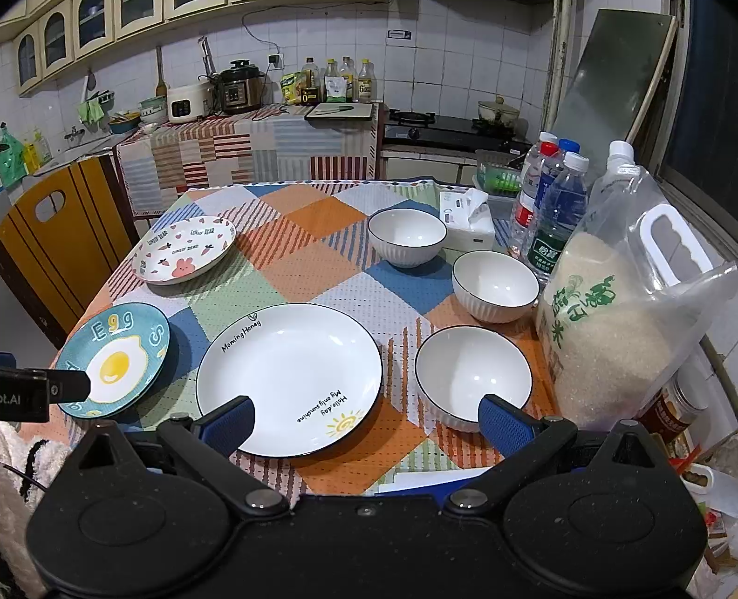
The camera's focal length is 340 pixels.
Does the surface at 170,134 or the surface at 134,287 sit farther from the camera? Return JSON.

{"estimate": "surface at 170,134"}

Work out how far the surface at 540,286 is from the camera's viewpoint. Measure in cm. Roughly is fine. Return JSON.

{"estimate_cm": 45}

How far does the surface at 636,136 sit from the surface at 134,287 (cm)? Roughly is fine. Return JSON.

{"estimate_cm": 120}

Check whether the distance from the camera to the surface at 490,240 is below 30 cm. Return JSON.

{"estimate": false}

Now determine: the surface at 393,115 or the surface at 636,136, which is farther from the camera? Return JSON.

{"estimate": "surface at 393,115"}

